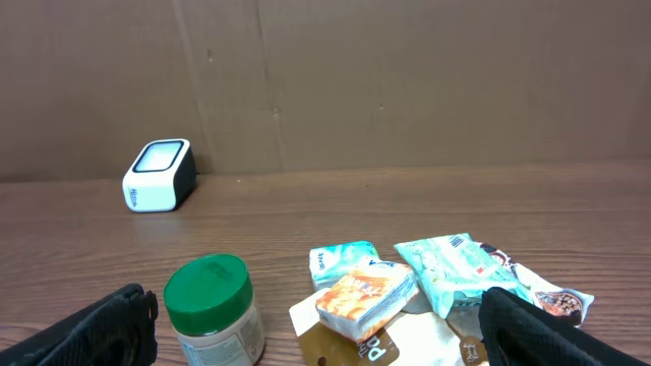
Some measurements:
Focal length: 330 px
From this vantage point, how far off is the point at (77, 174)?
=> About 74.1 cm.
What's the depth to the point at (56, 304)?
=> About 37.1 cm.
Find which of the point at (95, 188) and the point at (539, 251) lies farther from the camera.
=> The point at (95, 188).
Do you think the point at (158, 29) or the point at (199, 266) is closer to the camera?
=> The point at (199, 266).
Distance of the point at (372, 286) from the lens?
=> About 27.0 cm.
